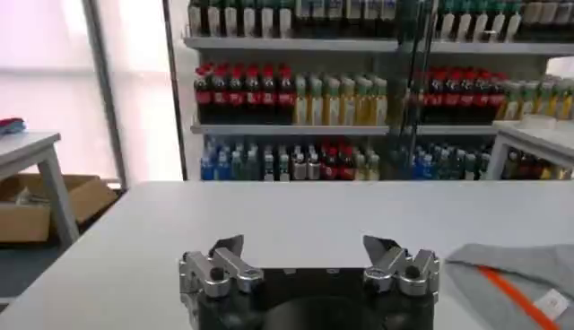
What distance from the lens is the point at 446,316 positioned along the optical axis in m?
0.309

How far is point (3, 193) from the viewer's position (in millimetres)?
1844

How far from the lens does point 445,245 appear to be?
1.390ft

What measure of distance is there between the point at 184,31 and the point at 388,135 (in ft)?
3.293

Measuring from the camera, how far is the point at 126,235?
1.418 feet

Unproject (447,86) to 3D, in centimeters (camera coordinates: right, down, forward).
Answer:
(72.6, -37.5, 134.3)

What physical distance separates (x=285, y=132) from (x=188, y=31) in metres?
0.583

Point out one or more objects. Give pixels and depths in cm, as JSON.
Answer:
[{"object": "T-shirt", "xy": [519, 288], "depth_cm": 34.9}]

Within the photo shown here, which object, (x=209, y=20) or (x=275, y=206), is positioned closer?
(x=275, y=206)

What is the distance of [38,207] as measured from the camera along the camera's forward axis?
1.560 metres

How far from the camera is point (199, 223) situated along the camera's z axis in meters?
0.463

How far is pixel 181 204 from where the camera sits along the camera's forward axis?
1.694ft

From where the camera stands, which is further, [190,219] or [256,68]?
[256,68]

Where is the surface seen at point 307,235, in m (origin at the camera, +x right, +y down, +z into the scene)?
(0.029, 0.099, 0.441)

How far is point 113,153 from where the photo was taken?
1992 mm

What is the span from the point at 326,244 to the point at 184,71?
3.652 feet

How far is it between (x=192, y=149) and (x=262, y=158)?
36.4cm

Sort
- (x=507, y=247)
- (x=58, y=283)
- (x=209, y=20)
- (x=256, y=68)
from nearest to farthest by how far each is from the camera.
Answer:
1. (x=58, y=283)
2. (x=507, y=247)
3. (x=209, y=20)
4. (x=256, y=68)
